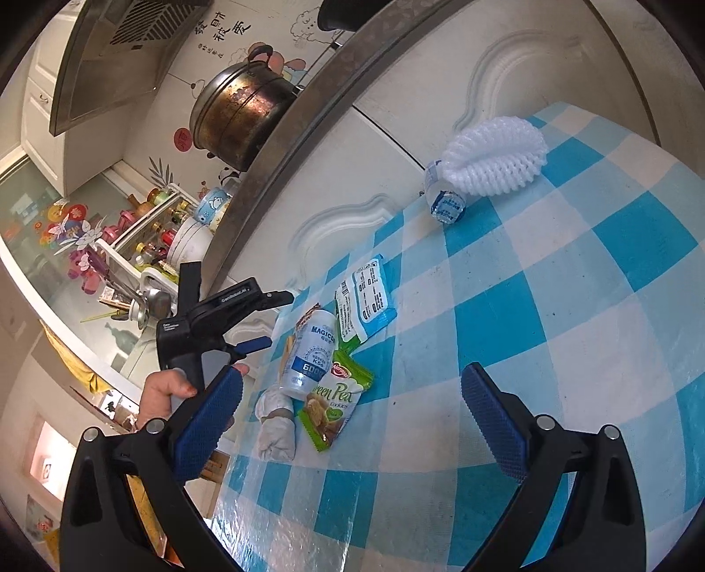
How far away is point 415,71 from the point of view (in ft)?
0.787

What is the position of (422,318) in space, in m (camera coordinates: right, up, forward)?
(0.053, -0.021, 0.207)

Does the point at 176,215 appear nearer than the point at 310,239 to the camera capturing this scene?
No

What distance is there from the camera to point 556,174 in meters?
0.160

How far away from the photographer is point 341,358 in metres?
0.221

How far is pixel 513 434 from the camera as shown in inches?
2.48

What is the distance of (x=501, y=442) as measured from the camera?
0.070 m

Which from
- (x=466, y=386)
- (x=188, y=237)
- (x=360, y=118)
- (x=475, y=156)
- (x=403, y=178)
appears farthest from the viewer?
(x=188, y=237)

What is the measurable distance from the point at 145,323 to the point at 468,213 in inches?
29.46

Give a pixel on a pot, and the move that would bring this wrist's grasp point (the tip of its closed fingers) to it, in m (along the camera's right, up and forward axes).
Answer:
(240,117), offset (-0.235, 0.394, 0.308)

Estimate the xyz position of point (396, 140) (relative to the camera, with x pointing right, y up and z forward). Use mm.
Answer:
(54, 196, 311)

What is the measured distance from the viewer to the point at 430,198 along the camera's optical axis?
0.771 ft

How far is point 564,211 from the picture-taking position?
0.461 feet

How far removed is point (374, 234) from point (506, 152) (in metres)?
0.246

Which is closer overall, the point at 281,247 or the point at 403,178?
the point at 403,178

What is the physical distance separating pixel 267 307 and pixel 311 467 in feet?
0.578

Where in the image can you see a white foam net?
(496, 156)

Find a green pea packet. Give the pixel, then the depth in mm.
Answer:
[333, 407], 194 mm

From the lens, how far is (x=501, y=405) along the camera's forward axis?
7.6 centimetres

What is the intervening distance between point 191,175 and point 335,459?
1.166m

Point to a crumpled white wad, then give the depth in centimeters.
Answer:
(276, 427), 22.7 centimeters

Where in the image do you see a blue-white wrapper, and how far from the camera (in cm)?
(368,297), 26.6 cm
